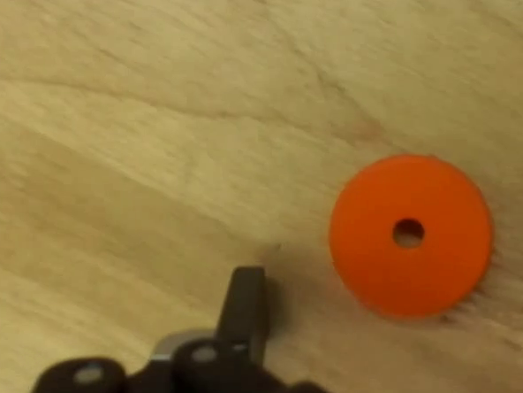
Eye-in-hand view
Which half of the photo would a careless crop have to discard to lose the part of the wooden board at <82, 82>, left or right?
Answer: left
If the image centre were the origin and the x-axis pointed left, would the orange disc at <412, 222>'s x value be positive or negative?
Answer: negative
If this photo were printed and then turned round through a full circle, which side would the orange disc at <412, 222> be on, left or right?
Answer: right
